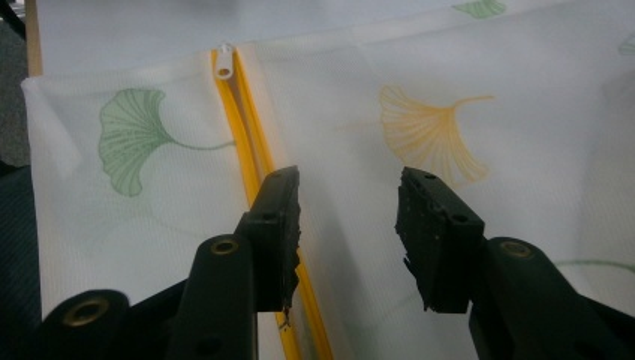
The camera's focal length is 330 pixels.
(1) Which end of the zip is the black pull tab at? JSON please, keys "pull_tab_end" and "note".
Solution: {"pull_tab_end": "the top end, near the upper edge of the fabric", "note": "the pull tab is white, not black"}
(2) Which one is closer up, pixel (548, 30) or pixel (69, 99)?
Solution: pixel (69, 99)
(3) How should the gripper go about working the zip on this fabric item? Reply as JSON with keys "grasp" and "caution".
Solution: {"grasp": "pinch the small white pull tab at the top end of the zip and move it along the track", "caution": "hold the thin fabric down so it doesn't bunch up or drag along, and keep it out of the teeth"}
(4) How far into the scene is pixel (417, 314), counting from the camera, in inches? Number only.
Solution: 5.3
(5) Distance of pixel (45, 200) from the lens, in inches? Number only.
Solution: 5.6
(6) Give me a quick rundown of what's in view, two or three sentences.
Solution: A white fabric item with printed fan-shaped leaves lies flat on a pale surface, with a yellow zip running down it. Two black gripper fingers with rough, worn-looking inner faces reach in from the bottom of the frame, open and not holding anything. The lighting is dim, and there's a dark area along the left edge.
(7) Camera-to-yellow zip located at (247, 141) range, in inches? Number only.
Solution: 6.1
